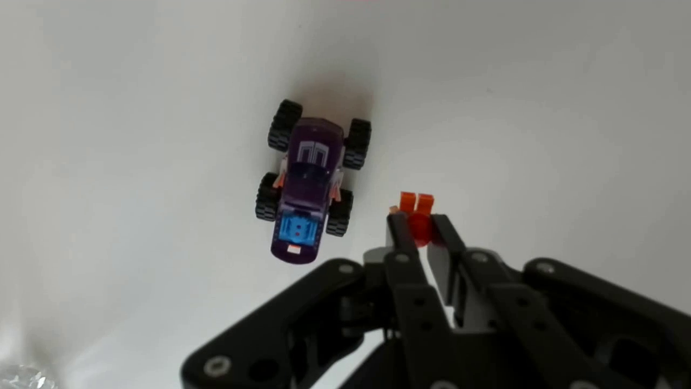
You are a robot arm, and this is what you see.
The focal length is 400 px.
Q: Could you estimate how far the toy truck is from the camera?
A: 19.9cm
